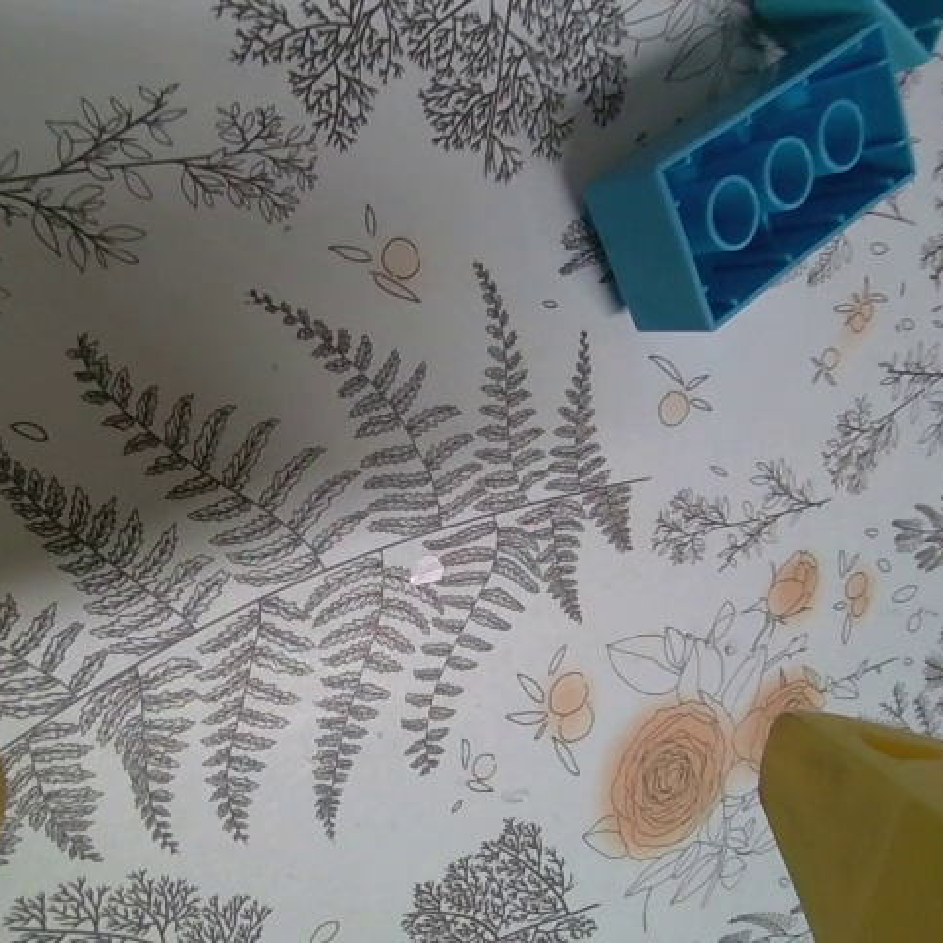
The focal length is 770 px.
- What planar move lines the claw up with the light blue lego at (727, 201), no forward motion (centimeters)? Return JSON. Count right and down as positive.
- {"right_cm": 6.5, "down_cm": -5.6}
- fingertips to the light blue lego at (727, 201), forward component along the gripper's axis only (centimeters)? Return JSON.
- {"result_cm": 7.9}
